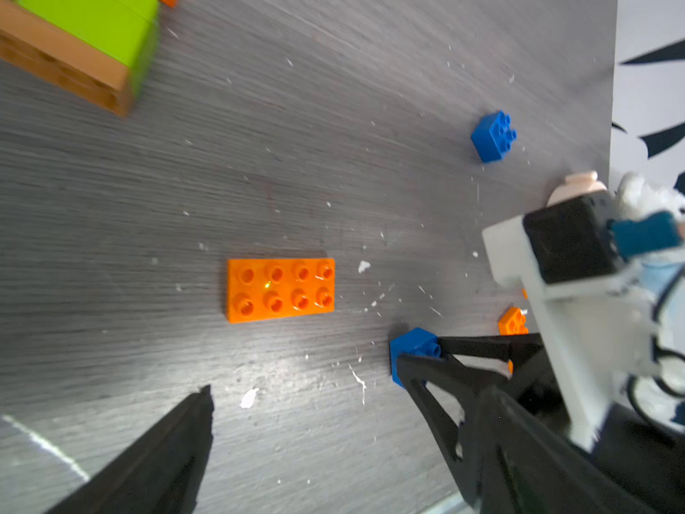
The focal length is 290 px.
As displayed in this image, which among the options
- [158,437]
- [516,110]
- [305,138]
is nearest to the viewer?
[158,437]

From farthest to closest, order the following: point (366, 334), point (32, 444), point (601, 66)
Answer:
point (601, 66), point (366, 334), point (32, 444)

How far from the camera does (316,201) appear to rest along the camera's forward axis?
7.32 inches

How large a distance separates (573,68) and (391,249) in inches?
16.80

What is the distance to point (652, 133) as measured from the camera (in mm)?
520

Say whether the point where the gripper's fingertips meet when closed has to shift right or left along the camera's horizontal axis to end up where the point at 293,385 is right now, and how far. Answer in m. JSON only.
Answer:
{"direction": "left", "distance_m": 0.029}

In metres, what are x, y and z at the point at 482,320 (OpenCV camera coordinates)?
(0.142, 0.060, 0.297)

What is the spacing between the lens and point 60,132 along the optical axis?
0.12 meters

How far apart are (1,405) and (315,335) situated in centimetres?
14.0

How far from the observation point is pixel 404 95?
0.742ft

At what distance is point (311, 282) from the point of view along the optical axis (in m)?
0.17

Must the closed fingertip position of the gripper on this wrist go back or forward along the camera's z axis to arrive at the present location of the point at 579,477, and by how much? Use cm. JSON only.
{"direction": "back", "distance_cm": 3.7}

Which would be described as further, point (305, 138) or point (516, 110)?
point (516, 110)

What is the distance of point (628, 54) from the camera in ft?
1.78

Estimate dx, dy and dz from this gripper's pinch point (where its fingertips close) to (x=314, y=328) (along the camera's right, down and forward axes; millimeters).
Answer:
(-17, -4, 92)

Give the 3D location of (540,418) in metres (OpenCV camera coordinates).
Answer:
(0.084, 0.064, 0.125)

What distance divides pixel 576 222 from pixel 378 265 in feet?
0.41

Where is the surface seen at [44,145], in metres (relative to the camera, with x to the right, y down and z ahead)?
(-0.123, -0.043, 0.115)

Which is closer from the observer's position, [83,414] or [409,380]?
[83,414]

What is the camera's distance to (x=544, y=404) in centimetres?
13.0

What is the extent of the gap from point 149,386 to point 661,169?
2.570 feet

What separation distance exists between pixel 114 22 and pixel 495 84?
0.33m

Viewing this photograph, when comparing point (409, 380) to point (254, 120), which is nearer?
point (254, 120)

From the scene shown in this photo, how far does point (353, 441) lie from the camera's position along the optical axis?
210 mm

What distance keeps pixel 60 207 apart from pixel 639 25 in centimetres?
88.0

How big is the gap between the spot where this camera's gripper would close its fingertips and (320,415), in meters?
0.11

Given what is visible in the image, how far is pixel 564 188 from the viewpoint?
372 millimetres
